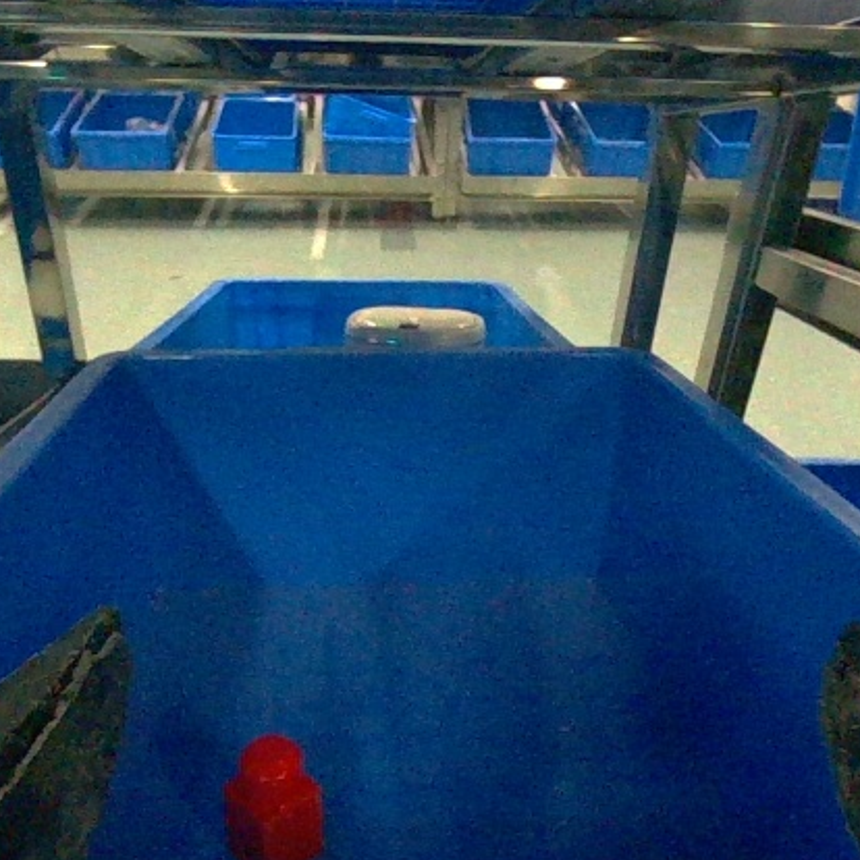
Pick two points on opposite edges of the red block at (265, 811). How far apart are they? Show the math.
Physical span ~ 4.5 cm
Edge pixels: (227, 831), (318, 785)
Span in the image = sqrt((318 - 227)**2 + (831 - 785)**2) = 102 px
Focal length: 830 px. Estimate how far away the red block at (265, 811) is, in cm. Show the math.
Distance = focal length * physical span / span in the image = 830 * 4.5 / 102 = 36.6 cm
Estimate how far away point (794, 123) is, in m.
0.803
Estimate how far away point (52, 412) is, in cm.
42.1
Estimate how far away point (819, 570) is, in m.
0.329
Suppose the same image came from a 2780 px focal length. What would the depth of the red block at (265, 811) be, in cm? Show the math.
Distance = focal length * physical span / span in the image = 2780 * 4.5 / 102 = 122.6 cm
